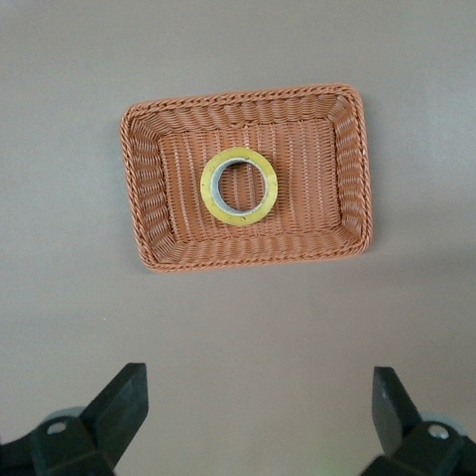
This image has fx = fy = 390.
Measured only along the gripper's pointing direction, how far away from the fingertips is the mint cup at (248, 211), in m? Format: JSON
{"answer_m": null}
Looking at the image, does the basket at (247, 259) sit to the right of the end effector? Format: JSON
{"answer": false}
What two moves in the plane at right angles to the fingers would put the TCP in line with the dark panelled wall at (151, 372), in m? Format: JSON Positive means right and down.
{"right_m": null, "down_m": null}
